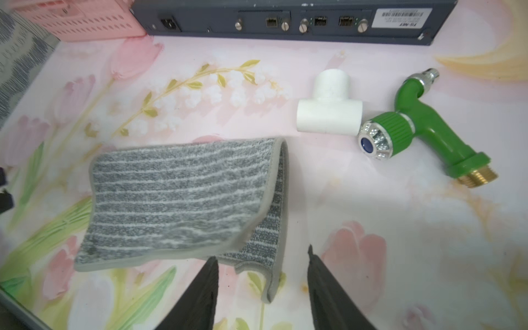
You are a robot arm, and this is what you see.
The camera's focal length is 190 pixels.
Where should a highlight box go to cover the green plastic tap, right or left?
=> Right.
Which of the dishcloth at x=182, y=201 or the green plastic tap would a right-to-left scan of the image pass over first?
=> The green plastic tap.
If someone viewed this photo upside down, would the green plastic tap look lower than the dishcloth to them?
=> Yes.
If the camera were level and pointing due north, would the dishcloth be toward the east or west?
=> West.
